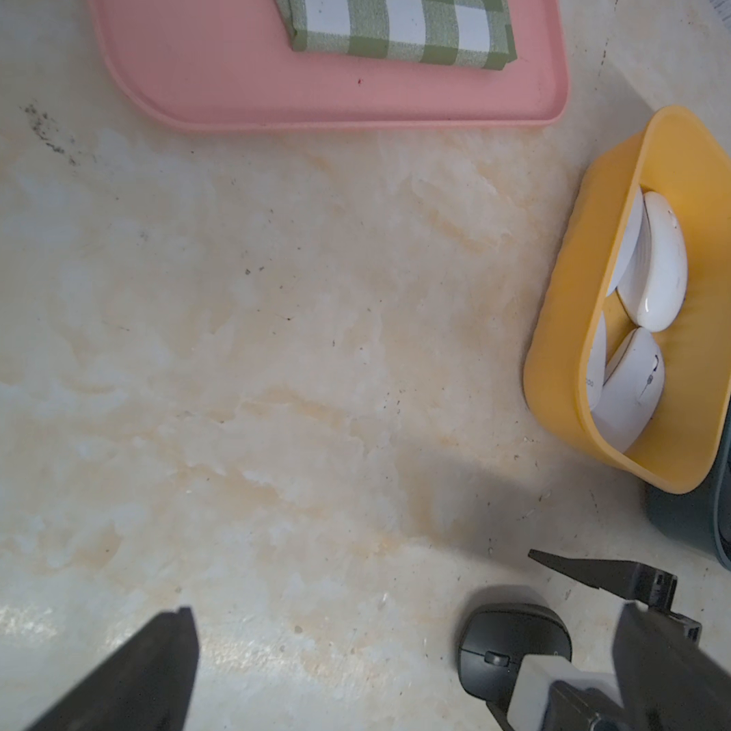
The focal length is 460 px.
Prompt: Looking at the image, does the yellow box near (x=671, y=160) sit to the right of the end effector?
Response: yep

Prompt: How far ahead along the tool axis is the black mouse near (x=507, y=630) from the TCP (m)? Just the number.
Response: 0.135

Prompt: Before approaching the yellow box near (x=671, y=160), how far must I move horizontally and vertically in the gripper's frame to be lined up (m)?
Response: 0.214 to the right and 0.058 up

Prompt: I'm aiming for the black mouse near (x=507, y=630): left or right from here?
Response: right

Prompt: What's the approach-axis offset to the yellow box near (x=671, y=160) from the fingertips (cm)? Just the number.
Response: 31.5

